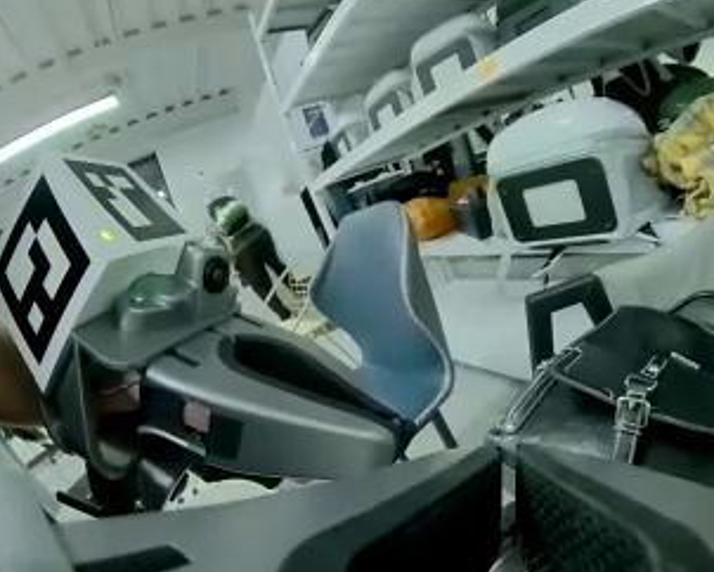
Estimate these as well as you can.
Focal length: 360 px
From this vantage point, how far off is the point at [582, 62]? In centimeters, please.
81.7cm
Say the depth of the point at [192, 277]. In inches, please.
7.5in
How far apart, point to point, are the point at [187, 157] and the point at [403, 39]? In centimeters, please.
365.5cm
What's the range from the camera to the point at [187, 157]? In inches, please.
167.1in
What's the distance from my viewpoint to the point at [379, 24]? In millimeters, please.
1156mm
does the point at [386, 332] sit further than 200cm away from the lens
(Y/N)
N
